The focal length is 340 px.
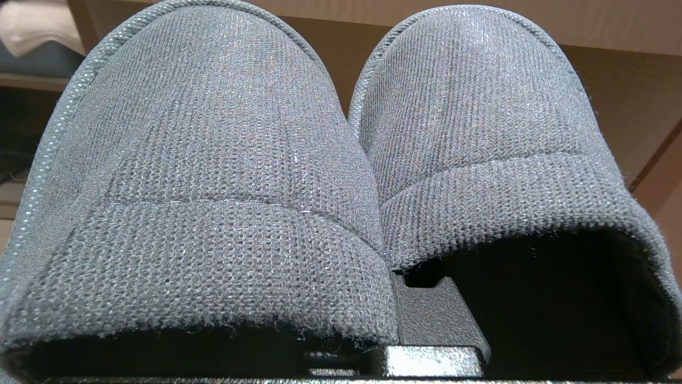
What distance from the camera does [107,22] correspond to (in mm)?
657

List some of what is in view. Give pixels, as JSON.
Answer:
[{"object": "grey-blue fabric slippers", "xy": [213, 160]}]

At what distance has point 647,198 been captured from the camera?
0.759 meters
